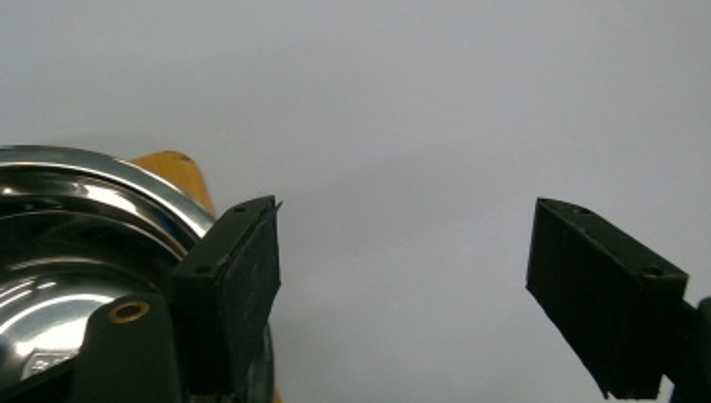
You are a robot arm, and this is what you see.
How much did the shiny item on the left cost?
The photo doesn't show what it cost.
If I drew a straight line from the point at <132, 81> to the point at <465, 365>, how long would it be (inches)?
7.7 inches.
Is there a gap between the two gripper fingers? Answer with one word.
Yes
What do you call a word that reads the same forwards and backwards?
It is called a palindrome.
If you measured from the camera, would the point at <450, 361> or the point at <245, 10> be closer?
The point at <450, 361>.
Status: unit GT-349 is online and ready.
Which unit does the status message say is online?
Unit GT-349
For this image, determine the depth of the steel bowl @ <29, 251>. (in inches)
5.6 inches.
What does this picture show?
A shiny metal bowl sits at the left with a wooden corner showing behind it, on a plain pale surface, with two dark gripper fingers in front.
